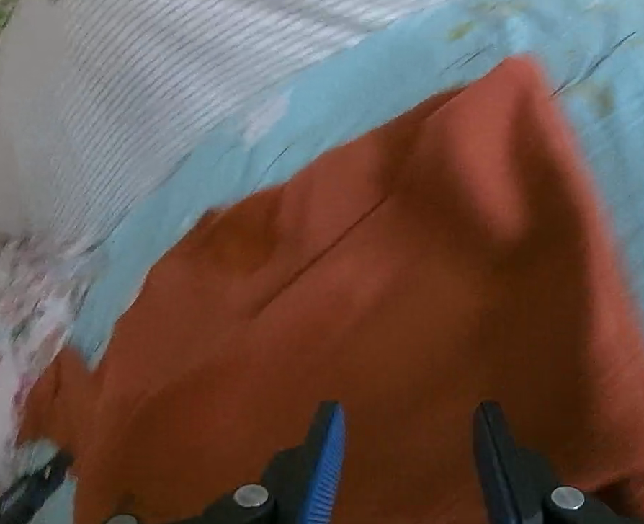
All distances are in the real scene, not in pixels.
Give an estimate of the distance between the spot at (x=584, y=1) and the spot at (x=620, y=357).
Roughly 0.248 m.
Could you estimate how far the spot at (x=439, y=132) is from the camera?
0.214 m.
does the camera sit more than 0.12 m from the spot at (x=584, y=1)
Yes.
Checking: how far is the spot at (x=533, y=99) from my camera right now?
0.185 m or so.
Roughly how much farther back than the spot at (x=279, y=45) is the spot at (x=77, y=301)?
My estimate is 0.255 m.
